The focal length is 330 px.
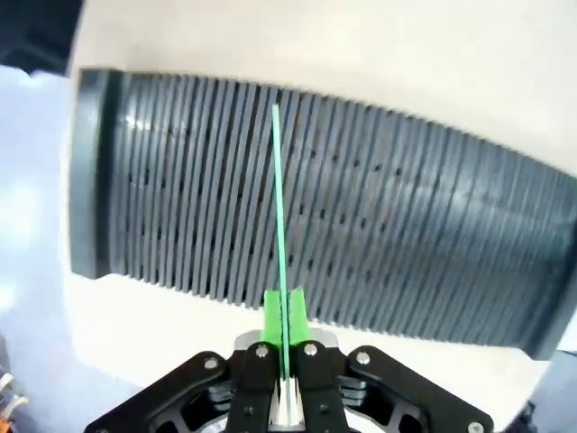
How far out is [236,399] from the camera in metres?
0.081

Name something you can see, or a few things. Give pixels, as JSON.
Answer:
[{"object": "PCB", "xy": [277, 189]}]

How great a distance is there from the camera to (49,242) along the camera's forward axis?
4.325ft

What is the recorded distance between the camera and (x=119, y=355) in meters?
0.316

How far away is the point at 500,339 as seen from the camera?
256 millimetres

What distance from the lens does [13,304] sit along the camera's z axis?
1.455 metres

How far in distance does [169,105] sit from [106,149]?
6.5 cm

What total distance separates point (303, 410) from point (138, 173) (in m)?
0.225

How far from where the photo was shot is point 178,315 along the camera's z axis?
0.919ft

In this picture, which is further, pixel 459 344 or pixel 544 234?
pixel 459 344

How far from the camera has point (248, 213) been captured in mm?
246

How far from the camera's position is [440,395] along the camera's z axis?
79 mm

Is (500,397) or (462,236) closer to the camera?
(462,236)

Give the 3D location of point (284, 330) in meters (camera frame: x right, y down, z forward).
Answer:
(-0.001, 0.040, 0.115)

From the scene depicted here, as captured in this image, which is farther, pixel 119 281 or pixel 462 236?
pixel 119 281

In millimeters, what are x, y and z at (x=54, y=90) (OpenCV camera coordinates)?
(-1061, -595, 1134)

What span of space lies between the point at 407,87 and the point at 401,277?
15.1 cm

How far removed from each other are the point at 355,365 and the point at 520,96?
0.885ft
